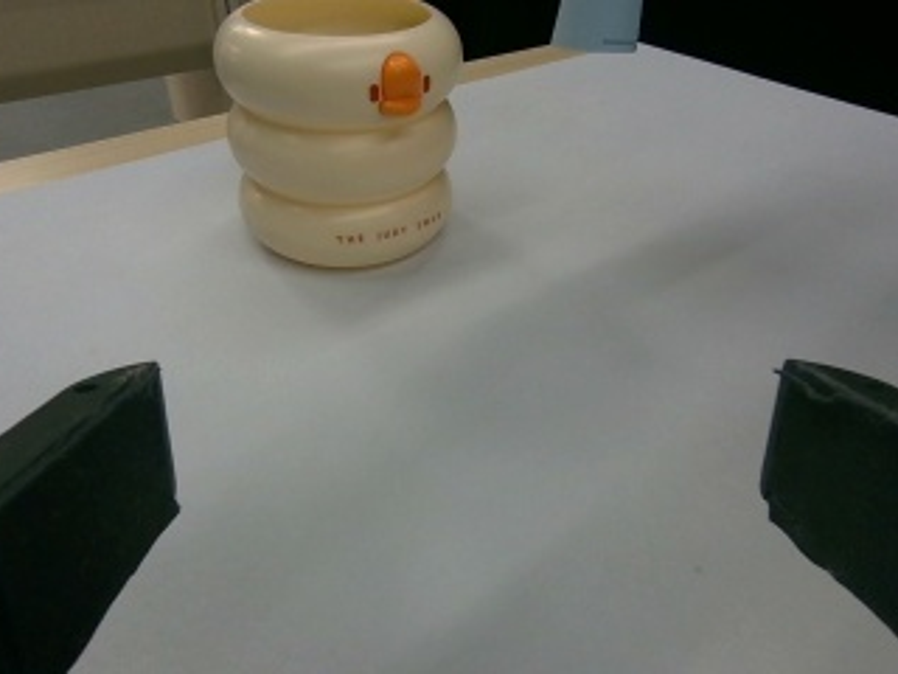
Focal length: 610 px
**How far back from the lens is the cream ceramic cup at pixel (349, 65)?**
22.4 cm

